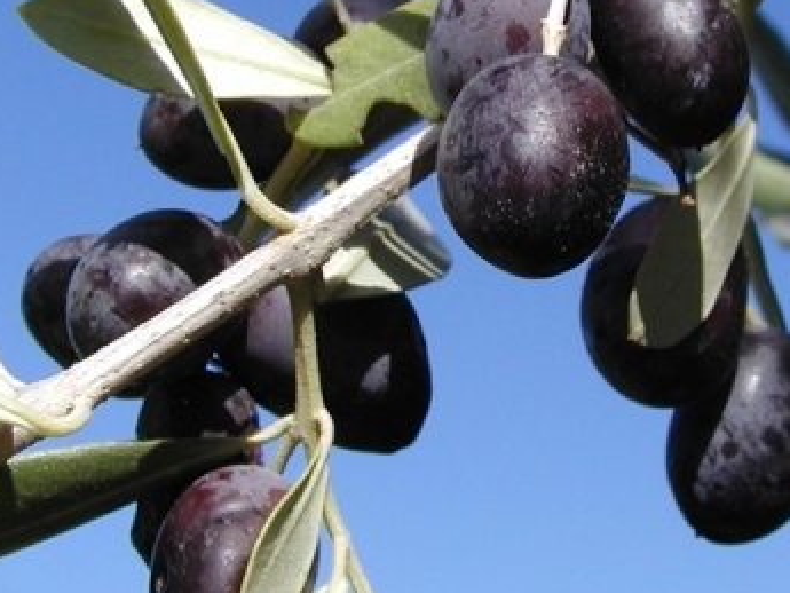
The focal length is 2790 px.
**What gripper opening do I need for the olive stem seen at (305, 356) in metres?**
0.002 meters.

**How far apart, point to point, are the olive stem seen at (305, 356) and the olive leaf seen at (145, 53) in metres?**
0.038 meters.

